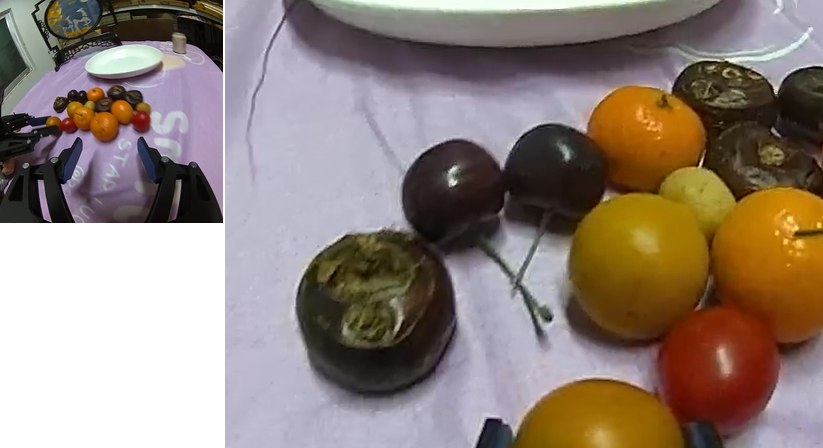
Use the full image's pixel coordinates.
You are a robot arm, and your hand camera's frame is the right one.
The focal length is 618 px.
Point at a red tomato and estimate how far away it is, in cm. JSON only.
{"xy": [718, 366], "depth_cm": 13.2}
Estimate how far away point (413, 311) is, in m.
0.141
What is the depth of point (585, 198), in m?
0.175
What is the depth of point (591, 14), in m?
0.216
